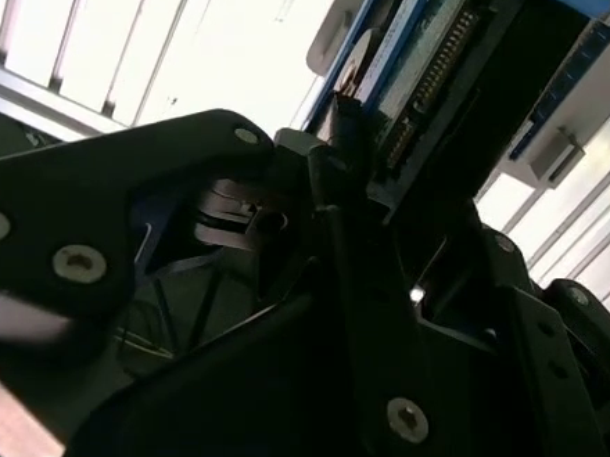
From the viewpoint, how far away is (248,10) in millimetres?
364

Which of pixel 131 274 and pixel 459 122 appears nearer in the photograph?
pixel 131 274

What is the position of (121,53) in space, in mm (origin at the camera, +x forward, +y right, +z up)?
(391, -129, 124)

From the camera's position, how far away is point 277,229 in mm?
114

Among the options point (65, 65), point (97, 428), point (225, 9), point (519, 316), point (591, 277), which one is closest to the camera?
point (97, 428)

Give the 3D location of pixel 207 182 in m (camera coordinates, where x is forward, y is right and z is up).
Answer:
(0.100, -0.017, 0.008)

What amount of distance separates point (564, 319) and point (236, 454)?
0.078m

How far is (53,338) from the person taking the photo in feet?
0.221

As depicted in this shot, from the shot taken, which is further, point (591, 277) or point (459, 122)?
point (591, 277)

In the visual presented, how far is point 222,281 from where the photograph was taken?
152.4 centimetres

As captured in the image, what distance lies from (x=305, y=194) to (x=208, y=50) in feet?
1.003

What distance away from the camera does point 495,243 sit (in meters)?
0.120

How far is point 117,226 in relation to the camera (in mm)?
79

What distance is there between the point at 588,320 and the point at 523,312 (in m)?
0.025

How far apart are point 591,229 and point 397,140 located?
38.5 centimetres

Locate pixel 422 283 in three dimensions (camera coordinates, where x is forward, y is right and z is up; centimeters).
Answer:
(12.7, 2.7, -1.3)

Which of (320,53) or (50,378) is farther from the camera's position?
(320,53)

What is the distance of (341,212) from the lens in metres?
0.098

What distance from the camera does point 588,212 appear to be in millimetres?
427

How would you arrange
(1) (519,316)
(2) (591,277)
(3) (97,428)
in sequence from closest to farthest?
(3) (97,428) < (1) (519,316) < (2) (591,277)

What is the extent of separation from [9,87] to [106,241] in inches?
15.83

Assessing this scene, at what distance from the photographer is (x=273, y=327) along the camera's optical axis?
80mm

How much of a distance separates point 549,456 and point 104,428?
53mm
